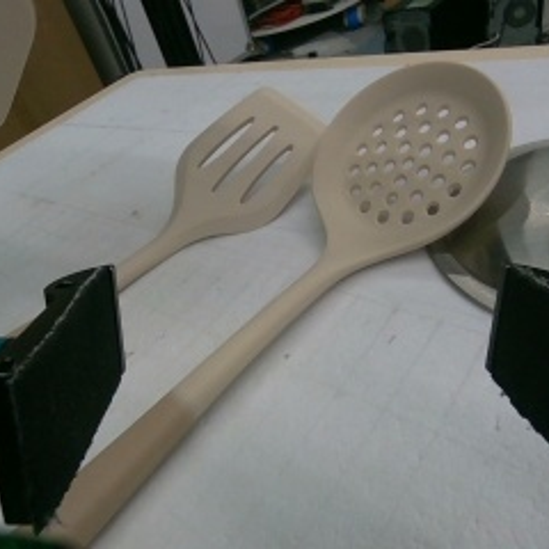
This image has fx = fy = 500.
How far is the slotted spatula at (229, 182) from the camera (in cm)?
30.6
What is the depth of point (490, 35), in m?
1.521
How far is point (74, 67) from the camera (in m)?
1.993
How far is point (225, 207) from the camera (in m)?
0.299
